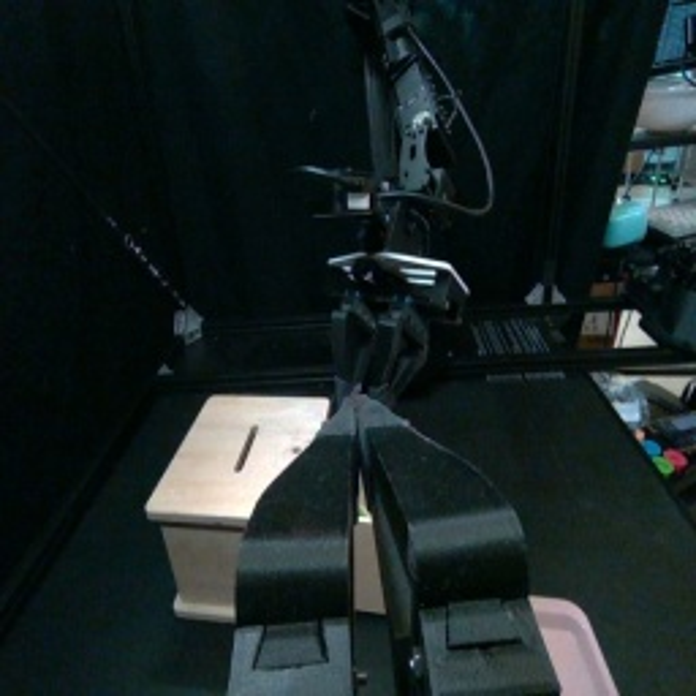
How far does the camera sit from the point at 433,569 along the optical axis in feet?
0.231

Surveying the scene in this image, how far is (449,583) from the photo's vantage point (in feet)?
0.231

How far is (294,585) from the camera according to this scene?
0.228 ft

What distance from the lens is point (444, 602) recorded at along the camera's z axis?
0.232 ft

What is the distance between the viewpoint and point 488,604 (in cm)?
7.1

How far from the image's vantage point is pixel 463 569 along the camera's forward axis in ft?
0.232

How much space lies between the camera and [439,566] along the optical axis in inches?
2.78

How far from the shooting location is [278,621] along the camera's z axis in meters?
0.069
